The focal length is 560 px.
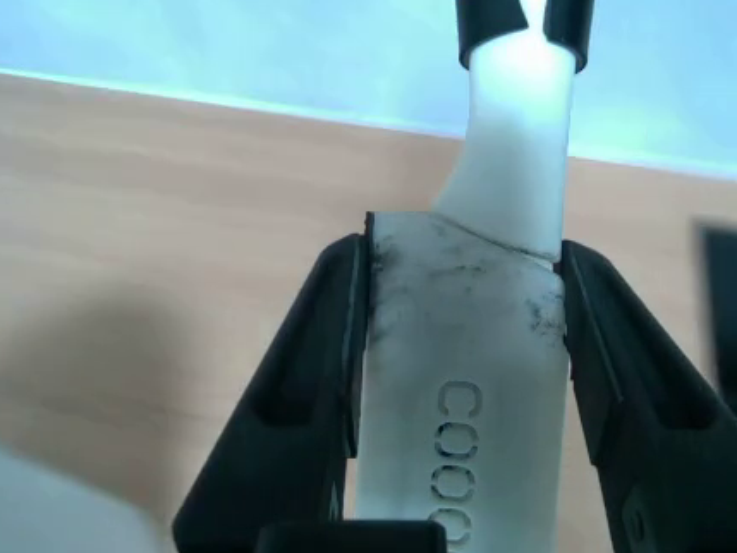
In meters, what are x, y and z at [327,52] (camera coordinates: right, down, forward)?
(-0.035, -0.198, 0.497)

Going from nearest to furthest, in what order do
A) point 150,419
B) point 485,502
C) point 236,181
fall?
point 485,502 → point 150,419 → point 236,181

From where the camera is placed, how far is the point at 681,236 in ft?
1.61

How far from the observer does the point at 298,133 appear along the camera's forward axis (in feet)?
1.84

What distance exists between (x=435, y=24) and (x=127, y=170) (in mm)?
353

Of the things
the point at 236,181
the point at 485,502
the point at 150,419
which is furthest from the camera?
the point at 236,181

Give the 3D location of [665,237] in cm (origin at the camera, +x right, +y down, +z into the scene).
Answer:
(27.5, -3.6, 49.1)

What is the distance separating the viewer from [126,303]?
0.51 metres

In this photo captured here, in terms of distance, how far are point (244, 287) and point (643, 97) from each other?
0.37m

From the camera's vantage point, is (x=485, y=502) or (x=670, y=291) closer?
(x=485, y=502)

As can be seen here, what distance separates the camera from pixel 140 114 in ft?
2.06

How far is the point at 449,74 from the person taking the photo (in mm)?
477

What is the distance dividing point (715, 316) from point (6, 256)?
2.100 ft

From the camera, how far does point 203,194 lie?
0.56 meters

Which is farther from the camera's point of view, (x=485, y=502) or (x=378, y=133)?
(x=378, y=133)

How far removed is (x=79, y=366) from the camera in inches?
18.42

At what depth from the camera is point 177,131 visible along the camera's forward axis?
1.982 ft

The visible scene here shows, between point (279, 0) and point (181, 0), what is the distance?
9.6 centimetres

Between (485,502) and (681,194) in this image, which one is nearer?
(485,502)

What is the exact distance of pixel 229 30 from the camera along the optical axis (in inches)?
20.15

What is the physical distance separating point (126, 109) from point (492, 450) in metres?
0.63

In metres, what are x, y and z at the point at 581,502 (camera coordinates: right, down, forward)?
(0.139, 0.148, 0.352)

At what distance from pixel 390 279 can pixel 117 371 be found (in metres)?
0.40
